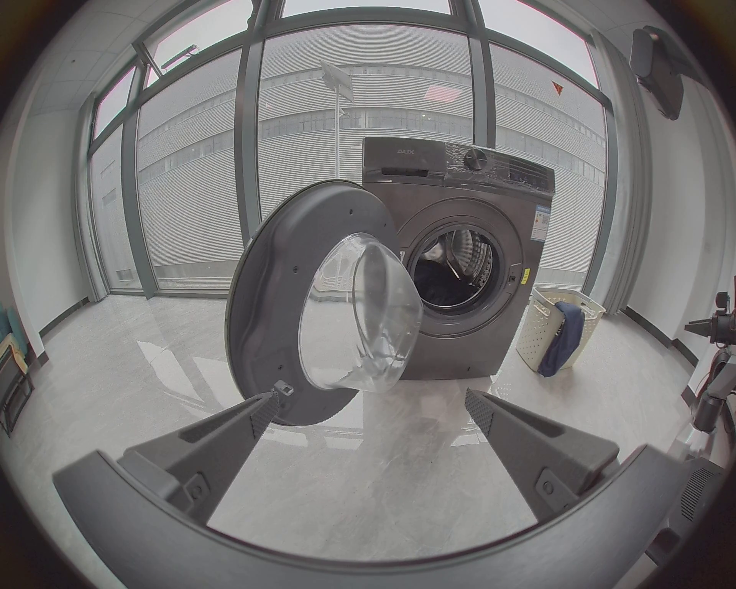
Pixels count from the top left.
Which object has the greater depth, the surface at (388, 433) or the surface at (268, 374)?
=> The surface at (388, 433)
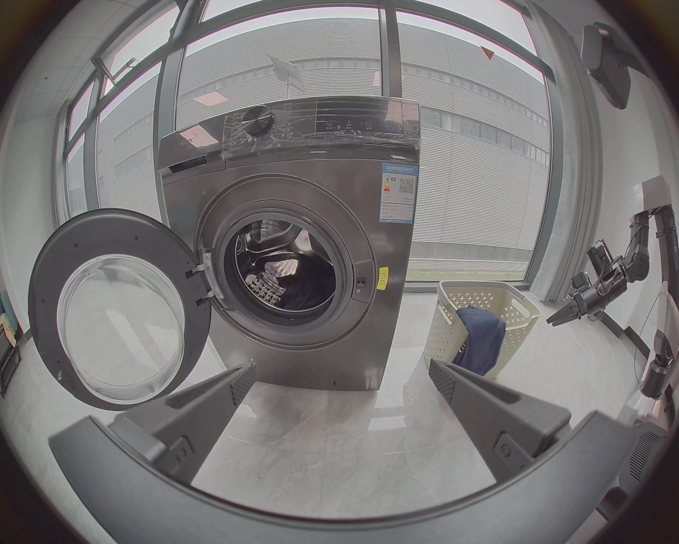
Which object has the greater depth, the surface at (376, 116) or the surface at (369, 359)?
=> The surface at (369, 359)
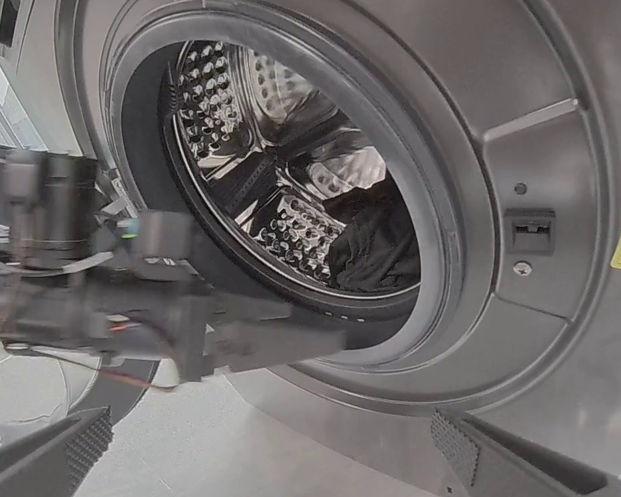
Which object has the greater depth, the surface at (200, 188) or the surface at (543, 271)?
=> The surface at (200, 188)
